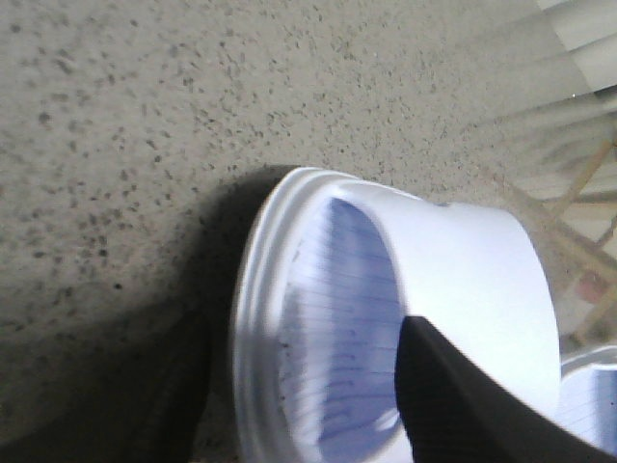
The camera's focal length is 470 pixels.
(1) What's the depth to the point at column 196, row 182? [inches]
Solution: About 5.5 in
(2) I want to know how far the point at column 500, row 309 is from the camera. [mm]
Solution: About 161 mm
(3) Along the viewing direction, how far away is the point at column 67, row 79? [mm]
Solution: About 116 mm
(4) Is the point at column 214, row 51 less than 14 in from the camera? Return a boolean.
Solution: True
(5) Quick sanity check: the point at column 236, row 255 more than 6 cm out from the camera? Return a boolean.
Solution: True
